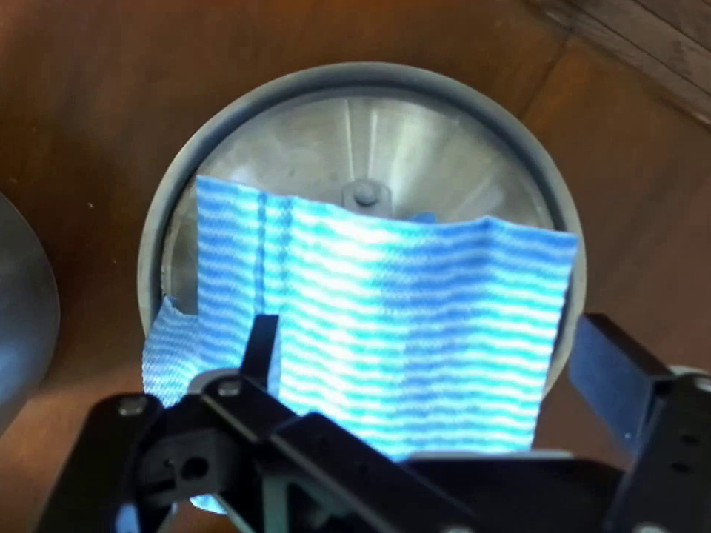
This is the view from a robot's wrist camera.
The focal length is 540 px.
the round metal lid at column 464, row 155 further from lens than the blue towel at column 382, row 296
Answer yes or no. yes
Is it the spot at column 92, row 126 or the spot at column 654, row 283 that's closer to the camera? the spot at column 92, row 126
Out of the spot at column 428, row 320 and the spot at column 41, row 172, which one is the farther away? the spot at column 41, row 172
